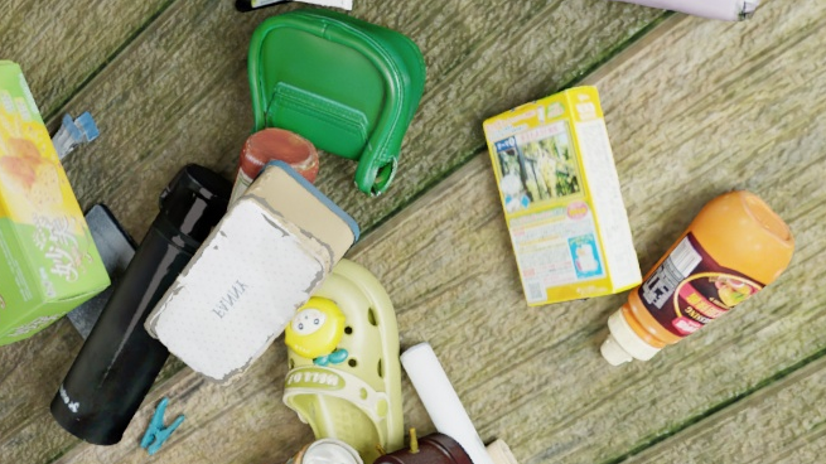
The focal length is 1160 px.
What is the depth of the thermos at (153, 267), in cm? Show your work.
Edges: (210, 169), (81, 439)
True size across the view ≈ 25.0 cm
Apparent size = sqrt((210 - 81)^2 + (439 - 169)^2) = 299 px
Distance from the camera = focal length * true size / apparent size = 1160 * 25.0 / 299 = 97.0 cm
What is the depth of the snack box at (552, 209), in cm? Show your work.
Edges: (538, 100), (585, 299)
True size across the view ≈ 14.2 cm
Apparent size = sqrt((585 - 538)^2 + (299 - 100)^2) = 204 px
Distance from the camera = focal length * true size / apparent size = 1160 * 14.2 / 204 = 80.7 cm
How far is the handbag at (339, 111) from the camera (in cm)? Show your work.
Edges: (248, 50), (417, 110)
True size across the view ≈ 13.4 cm
Apparent size = sqrt((417 - 248)^2 + (110 - 50)^2) = 179 px
Distance from the camera = focal length * true size / apparent size = 1160 * 13.4 / 179 = 86.8 cm
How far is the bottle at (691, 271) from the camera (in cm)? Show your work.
Edges: (759, 197), (612, 364)
True size across the view ≈ 15.2 cm
Apparent size = sqrt((759 - 612)^2 + (364 - 197)^2) = 222 px
Distance from the camera = focal length * true size / apparent size = 1160 * 15.2 / 222 = 79.4 cm
